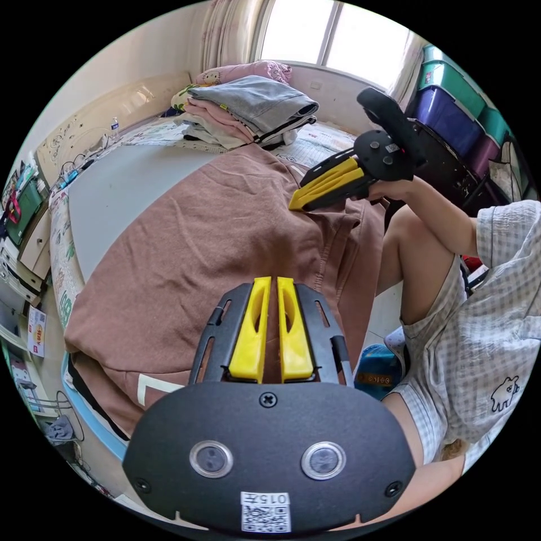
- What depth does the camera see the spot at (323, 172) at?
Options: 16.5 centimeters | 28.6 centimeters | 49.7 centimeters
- 16.5 centimeters
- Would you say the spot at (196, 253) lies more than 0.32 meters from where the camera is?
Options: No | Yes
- No
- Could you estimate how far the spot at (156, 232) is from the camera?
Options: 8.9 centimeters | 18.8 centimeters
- 18.8 centimeters
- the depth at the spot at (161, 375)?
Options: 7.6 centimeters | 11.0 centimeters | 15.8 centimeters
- 11.0 centimeters
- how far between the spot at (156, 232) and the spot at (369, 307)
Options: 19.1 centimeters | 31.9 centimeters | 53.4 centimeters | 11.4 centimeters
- 31.9 centimeters
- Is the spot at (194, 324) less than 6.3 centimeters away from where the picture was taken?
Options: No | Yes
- No
